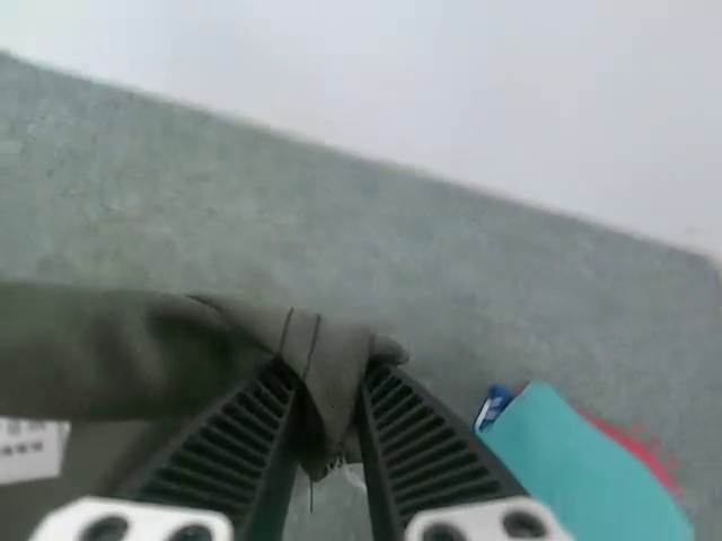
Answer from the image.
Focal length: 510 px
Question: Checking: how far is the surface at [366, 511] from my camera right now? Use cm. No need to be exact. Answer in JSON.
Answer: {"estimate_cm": 36}

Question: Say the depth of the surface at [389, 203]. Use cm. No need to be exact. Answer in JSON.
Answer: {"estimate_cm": 52}

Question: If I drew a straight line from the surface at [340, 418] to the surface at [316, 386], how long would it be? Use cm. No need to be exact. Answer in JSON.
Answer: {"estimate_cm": 1}

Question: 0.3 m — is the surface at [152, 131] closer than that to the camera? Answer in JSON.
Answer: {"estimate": false}

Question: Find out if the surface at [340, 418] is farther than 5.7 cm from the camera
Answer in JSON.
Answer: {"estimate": true}

